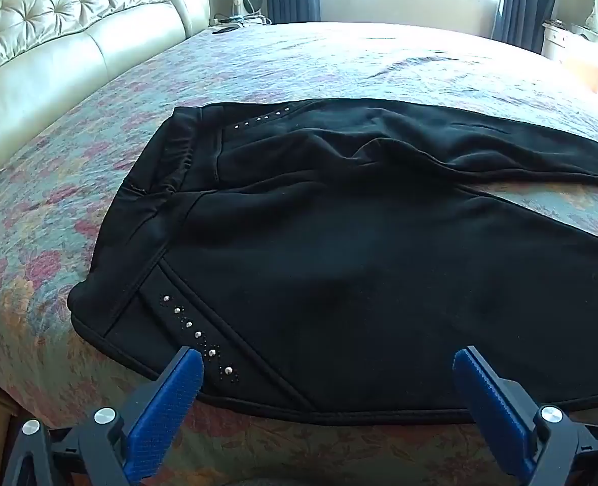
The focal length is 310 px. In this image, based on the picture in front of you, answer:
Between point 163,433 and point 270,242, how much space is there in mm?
171

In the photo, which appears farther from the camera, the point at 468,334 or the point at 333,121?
the point at 333,121

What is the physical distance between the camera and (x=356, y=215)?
24.8cm

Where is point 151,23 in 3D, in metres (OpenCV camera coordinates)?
(-0.703, -1.010, 1.037)

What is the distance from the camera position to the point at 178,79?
2.333 feet

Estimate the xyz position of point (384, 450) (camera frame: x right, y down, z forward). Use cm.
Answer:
(4.6, 11.7, 14.1)

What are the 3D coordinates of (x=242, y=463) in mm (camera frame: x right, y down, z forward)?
(-35, 124, 142)

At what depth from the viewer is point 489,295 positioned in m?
0.190

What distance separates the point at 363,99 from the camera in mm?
419

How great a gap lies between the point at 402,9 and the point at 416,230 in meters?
3.233

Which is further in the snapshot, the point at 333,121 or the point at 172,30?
the point at 172,30

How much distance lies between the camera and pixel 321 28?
1.130 m

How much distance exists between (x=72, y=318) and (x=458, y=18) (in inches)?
138.86

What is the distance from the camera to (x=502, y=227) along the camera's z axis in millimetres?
230

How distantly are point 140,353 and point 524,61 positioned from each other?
1.455 meters

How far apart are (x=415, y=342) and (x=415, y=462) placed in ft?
0.242

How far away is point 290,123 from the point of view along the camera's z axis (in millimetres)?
371

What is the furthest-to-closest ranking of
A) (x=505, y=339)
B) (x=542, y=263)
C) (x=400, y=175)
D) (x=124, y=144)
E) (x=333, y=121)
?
(x=124, y=144)
(x=333, y=121)
(x=400, y=175)
(x=542, y=263)
(x=505, y=339)

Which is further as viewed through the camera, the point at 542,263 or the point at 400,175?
the point at 400,175

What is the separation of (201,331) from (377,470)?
0.443 ft

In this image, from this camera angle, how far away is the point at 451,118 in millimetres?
379

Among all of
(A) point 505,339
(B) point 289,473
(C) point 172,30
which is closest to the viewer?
(B) point 289,473

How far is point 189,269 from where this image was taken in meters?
0.222
